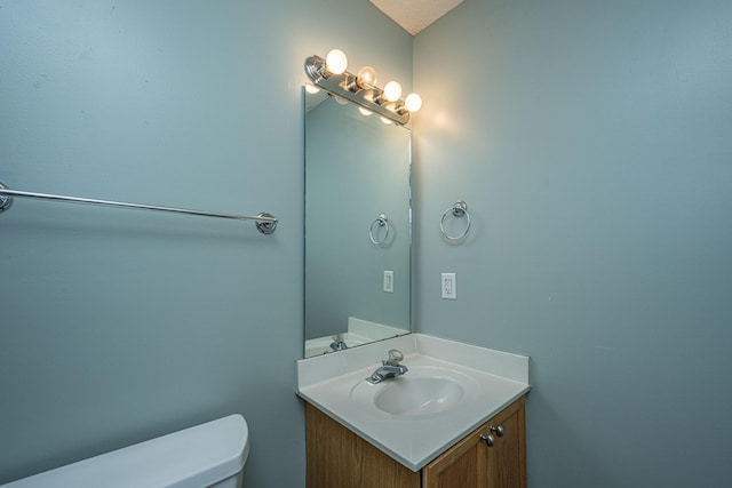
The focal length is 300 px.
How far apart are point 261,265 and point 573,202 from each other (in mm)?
1127

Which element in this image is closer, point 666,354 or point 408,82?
point 666,354

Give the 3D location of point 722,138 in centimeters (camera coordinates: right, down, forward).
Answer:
(97, -29, 81)

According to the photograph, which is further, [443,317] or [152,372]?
[443,317]

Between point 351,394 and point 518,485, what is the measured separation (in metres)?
0.71

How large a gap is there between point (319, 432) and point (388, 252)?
2.65ft

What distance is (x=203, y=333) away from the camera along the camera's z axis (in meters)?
0.90

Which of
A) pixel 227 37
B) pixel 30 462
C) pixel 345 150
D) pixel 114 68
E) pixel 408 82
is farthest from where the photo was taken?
pixel 408 82

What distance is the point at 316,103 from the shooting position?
3.92ft

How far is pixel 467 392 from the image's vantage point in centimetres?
110

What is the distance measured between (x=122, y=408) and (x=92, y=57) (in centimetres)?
91

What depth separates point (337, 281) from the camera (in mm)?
1275

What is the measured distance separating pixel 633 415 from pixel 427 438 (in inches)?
27.0

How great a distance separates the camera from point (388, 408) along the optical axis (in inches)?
45.1

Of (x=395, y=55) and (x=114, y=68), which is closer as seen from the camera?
(x=114, y=68)

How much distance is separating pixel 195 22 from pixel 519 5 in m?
1.22

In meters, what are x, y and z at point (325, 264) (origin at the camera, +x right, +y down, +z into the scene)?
(-0.17, 0.08, 1.22)

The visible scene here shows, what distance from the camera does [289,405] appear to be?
108 centimetres

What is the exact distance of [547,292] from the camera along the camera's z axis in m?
1.11

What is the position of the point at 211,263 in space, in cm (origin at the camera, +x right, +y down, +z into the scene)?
(-49, 6, 93)

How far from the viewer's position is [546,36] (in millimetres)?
1138

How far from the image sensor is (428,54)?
1.53 meters

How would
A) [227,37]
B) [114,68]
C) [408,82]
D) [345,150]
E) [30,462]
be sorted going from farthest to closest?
[408,82] > [345,150] > [227,37] > [114,68] > [30,462]
